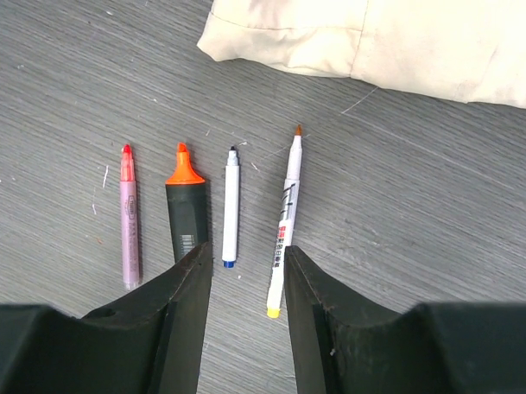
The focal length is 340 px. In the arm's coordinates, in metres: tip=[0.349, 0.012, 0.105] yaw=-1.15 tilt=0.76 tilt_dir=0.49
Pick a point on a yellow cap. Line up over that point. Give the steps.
Yellow cap: pixel (272, 313)
Spot straight below the gripper: (257, 221)
Error right in the picture ≈ 0.011 m
Error up in the picture ≈ -0.065 m
Picture right, in the arm's axes = (cos(yaw), sin(yaw)) = (cos(-1.15), sin(-1.15)) = (0.408, -0.913)
Picture up, in the arm's axes = (-sin(yaw), cos(yaw)) = (0.913, 0.408)
Move = error right × picture right + error up × picture up = 0.011 × (0.408, -0.913) + (-0.065) × (0.913, 0.408) = (-0.055, -0.037) m
New position = tip + move = (0.349, 0.012) + (-0.055, -0.037) = (0.294, -0.025) m
Distance to move = √((-0.055)² + (-0.037)²) = 0.066 m
Lined up to begin with (within 0.02 m)? 0.066 ≥ 0.02, so no
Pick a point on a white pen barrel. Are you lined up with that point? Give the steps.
White pen barrel: pixel (232, 170)
Spot straight below the gripper: (257, 221)
Error right in the picture ≈ -0.016 m
Error up in the picture ≈ 0.036 m
Picture right, in the arm's axes = (cos(yaw), sin(yaw)) = (cos(-1.15), sin(-1.15)) = (0.408, -0.913)
Picture up, in the arm's axes = (-sin(yaw), cos(yaw)) = (0.913, 0.408)
Move = error right × picture right + error up × picture up = -0.016 × (0.408, -0.913) + 0.036 × (0.913, 0.408) = (0.026, 0.029) m
New position = tip + move = (0.349, 0.012) + (0.026, 0.029) = (0.375, 0.041) m
Distance to move = √(0.026² + 0.029²) = 0.039 m
Lined up (within 0.02 m)? 0.039 ≥ 0.02, so no
